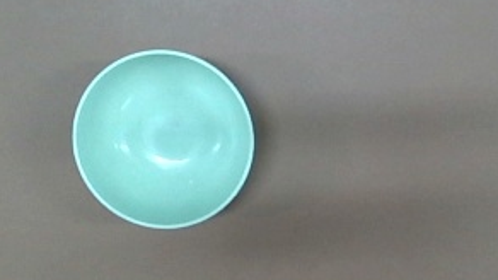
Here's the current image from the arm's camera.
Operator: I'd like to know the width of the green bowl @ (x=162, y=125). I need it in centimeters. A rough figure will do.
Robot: Approximately 13 centimeters.
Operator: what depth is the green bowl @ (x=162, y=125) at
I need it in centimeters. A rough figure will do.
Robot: Approximately 53 centimeters.
